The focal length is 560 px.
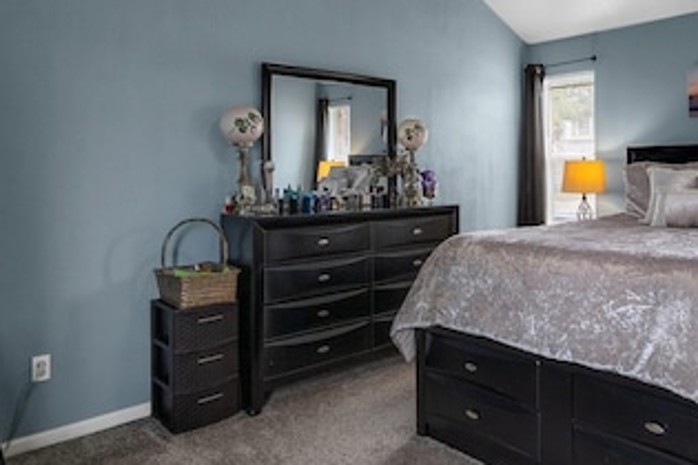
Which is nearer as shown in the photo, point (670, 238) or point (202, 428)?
point (670, 238)

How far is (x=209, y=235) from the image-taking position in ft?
11.3

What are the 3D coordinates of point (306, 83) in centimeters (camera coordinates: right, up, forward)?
(-24, 97, 366)

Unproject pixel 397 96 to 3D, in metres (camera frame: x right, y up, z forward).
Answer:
(0.38, 1.02, 4.10)

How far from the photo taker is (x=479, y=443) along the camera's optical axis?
2473 mm

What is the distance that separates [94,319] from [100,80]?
1191 millimetres

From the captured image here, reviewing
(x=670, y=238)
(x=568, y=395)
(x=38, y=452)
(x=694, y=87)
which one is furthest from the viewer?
(x=694, y=87)

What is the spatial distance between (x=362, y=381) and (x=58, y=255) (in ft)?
5.66

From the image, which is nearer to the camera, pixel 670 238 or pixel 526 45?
pixel 670 238

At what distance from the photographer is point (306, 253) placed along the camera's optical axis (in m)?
3.30

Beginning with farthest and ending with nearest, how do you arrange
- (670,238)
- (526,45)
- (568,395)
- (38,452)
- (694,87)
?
(526,45) > (694,87) > (38,452) > (670,238) > (568,395)

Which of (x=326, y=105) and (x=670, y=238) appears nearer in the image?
(x=670, y=238)

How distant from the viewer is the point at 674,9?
147 inches

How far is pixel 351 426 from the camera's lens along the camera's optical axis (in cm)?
297

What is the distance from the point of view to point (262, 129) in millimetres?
3429

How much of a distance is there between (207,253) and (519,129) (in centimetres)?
298

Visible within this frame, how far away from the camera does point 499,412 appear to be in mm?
2359

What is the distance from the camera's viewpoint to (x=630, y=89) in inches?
164

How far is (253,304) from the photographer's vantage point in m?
3.19

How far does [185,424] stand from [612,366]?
2085mm

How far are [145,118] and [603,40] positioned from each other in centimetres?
354

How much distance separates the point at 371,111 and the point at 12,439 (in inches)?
101

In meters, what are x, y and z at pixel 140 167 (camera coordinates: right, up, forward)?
(-1.05, 0.37, 3.22)
